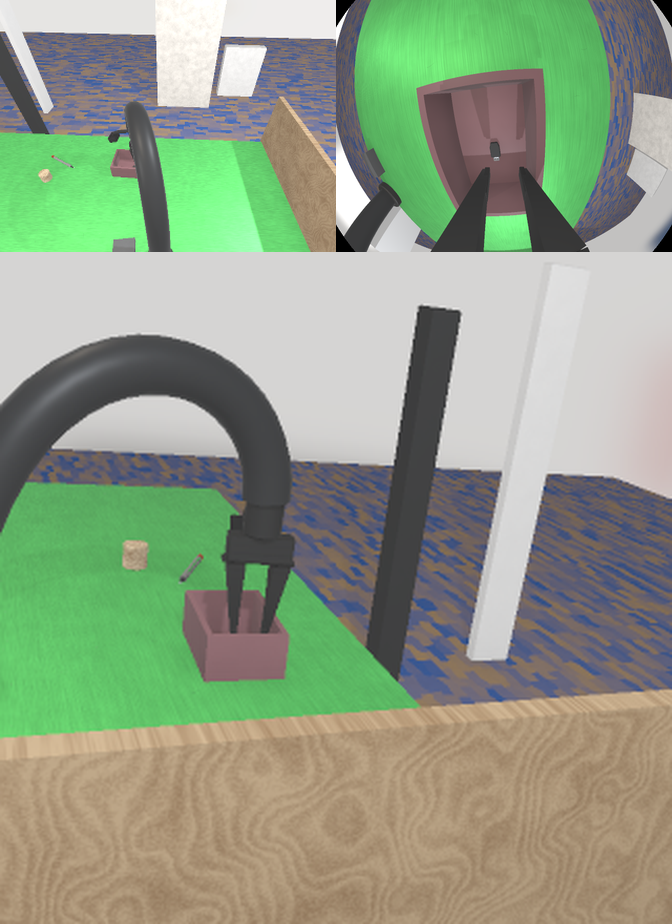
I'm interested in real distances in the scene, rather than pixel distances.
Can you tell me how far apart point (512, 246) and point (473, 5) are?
24.58 inches

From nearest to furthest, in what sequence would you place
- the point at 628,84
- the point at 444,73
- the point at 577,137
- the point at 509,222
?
the point at 444,73 → the point at 577,137 → the point at 509,222 → the point at 628,84

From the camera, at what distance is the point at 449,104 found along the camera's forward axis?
13.8cm

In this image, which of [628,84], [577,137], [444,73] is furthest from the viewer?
[628,84]

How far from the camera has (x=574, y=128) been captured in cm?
15.9

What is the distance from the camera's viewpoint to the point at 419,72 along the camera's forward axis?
0.136 metres

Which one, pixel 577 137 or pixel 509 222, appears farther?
pixel 509 222

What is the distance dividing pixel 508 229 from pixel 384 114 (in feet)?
1.260

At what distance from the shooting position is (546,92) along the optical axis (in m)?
0.146

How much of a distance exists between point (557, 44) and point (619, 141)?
4.979 ft

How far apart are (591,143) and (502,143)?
0.490 ft

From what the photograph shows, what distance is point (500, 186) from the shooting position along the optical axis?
172 mm

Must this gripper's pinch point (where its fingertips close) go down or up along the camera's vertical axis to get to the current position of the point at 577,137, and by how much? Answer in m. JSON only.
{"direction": "up", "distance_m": 0.035}

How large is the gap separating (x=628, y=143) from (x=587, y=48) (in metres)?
1.678

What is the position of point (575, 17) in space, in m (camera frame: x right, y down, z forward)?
(0.111, -0.170, 0.110)

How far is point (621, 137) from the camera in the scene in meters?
0.919

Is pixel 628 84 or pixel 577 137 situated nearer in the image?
pixel 577 137

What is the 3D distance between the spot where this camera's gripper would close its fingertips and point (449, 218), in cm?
24.8

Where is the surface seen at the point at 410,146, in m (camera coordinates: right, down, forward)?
(-0.165, 0.037, 0.168)

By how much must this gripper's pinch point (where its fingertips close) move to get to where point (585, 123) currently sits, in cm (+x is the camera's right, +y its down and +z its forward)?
(12.3, -5.6, 2.4)

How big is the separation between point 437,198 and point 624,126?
1654 millimetres

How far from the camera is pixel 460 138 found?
0.524 feet

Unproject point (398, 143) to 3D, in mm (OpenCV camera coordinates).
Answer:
(-200, 33, 167)

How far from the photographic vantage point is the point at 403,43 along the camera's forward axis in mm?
119

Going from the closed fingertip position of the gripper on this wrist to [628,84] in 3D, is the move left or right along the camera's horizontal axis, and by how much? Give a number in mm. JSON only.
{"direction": "right", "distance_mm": 1337}

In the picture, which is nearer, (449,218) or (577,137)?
(577,137)

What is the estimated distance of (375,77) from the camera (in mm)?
130
